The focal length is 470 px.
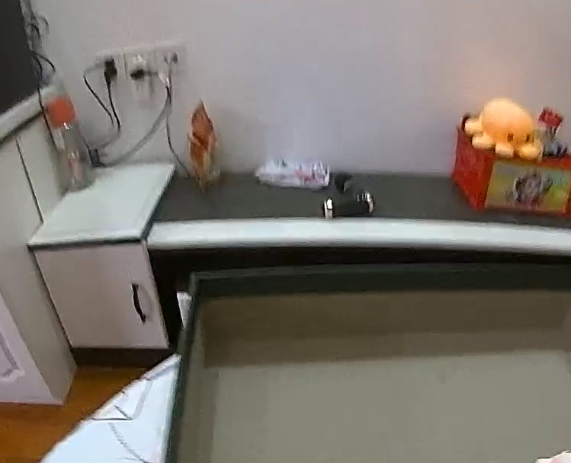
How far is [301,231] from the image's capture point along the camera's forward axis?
3.463 feet

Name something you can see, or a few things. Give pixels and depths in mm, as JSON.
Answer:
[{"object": "shallow grey tray", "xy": [345, 381], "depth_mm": 283}]

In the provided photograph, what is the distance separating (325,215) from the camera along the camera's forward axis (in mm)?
1104

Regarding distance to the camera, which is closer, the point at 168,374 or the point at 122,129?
the point at 168,374

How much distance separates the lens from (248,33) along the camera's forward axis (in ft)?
3.820

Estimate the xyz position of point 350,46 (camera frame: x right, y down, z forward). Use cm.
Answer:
(17.3, -50.1, 118.0)

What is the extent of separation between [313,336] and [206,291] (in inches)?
3.13

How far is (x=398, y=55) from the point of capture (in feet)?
3.902

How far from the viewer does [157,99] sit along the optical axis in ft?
4.061

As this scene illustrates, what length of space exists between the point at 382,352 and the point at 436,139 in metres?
1.128

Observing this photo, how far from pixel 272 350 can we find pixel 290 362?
0.050 ft

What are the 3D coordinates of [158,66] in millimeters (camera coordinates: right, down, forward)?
(-332, -462, 1196)

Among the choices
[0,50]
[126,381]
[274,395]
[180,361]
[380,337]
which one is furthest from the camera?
[126,381]

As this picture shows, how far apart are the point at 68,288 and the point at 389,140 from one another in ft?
3.126

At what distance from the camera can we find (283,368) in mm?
293

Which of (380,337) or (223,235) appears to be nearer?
(380,337)

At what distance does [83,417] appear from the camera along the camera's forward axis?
1.086 meters

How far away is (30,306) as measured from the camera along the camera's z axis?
1.027 metres
